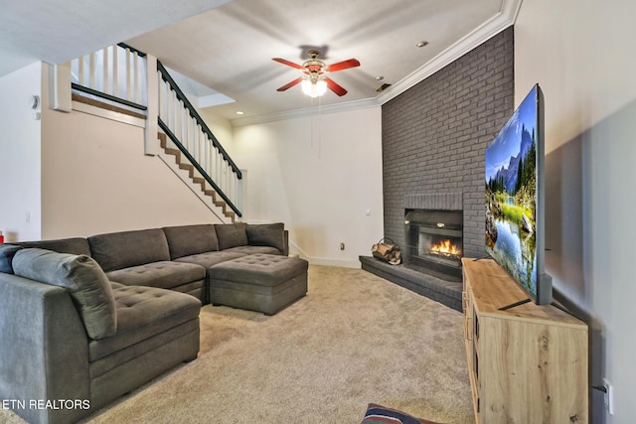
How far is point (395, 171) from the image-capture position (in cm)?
458

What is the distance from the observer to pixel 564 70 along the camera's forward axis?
1.64 m

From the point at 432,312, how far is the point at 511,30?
2.77 meters

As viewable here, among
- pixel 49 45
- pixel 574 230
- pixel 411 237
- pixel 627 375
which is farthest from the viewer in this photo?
pixel 411 237

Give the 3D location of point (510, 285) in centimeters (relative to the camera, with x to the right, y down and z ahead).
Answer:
(113, 43, 177)

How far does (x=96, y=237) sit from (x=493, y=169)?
3561 millimetres

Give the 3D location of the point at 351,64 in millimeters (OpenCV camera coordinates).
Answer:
(316, -1405, 2857)

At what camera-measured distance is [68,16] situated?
6.81 ft

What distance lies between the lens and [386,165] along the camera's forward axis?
15.7 ft

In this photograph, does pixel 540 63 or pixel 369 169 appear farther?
pixel 369 169

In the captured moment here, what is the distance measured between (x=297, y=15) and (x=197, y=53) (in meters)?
1.40

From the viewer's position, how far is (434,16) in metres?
2.75

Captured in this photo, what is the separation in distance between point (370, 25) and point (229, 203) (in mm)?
3412

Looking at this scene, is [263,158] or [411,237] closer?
[411,237]

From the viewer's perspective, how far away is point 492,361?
1.26 m

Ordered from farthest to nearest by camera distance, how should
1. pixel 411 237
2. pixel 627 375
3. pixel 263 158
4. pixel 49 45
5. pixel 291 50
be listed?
pixel 263 158 > pixel 411 237 > pixel 291 50 > pixel 49 45 > pixel 627 375

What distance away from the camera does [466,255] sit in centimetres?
332

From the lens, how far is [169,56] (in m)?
3.57

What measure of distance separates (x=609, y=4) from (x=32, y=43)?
12.2ft

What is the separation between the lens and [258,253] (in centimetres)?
396

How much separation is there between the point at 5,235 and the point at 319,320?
331 cm

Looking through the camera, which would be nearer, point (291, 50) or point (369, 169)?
point (291, 50)

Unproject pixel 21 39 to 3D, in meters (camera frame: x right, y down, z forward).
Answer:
(-2.34, -1.36, 2.37)
